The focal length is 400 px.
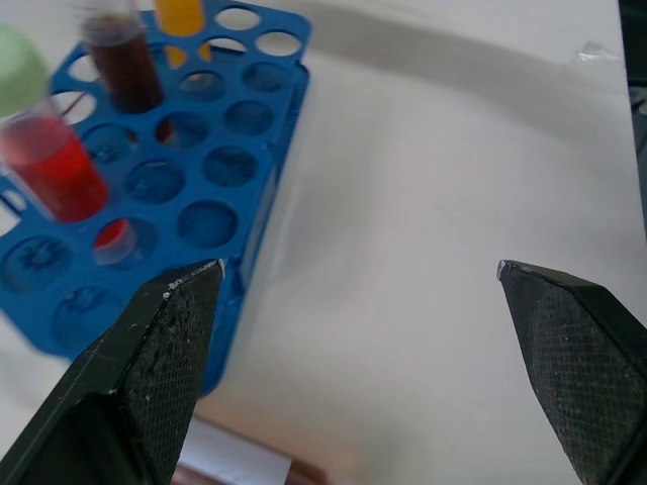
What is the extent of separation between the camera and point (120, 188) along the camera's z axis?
0.19 m

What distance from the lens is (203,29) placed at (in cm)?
24.5

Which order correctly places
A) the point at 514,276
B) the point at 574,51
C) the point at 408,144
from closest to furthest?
the point at 514,276
the point at 408,144
the point at 574,51

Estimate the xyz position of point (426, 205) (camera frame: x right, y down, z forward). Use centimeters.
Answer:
(6.5, -2.5, 25.4)

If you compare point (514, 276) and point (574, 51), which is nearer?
point (514, 276)

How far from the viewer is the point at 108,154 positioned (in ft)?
0.67

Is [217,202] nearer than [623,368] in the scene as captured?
No

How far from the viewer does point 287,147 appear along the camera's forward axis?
0.27 meters

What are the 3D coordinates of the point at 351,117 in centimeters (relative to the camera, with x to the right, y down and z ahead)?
(2.0, -9.1, 28.7)

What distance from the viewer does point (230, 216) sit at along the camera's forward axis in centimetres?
19.3

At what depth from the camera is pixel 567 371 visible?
0.07 m

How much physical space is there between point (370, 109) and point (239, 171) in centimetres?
12.9

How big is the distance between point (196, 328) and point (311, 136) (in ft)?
0.70

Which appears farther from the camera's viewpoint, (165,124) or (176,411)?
(165,124)

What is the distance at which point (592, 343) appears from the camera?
0.218 ft

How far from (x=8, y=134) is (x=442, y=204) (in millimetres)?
219

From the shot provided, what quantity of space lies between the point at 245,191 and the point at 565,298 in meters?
0.15

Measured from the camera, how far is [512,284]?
3.77 inches

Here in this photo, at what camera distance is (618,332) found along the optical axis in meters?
0.06

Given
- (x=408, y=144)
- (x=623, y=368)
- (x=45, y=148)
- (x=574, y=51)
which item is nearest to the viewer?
(x=623, y=368)

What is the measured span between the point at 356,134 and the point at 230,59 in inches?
3.77

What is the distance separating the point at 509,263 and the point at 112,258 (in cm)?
17.4

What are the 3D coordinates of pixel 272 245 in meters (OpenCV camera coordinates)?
(-0.030, 0.000, 0.231)
